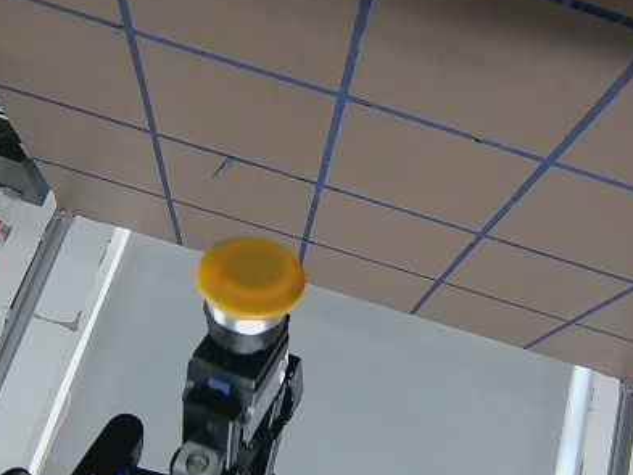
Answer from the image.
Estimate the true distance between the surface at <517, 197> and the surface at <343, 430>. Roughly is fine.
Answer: 1695 mm
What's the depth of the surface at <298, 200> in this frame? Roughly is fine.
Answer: 1125 mm
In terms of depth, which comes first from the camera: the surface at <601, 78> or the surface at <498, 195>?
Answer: The surface at <601, 78>
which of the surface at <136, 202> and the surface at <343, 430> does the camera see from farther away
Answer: The surface at <343, 430>
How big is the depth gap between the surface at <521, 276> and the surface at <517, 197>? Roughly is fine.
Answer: 233 mm
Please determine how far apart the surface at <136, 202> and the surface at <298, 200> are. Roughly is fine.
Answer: 360 mm
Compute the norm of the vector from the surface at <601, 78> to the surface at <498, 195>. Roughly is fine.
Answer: 278 mm
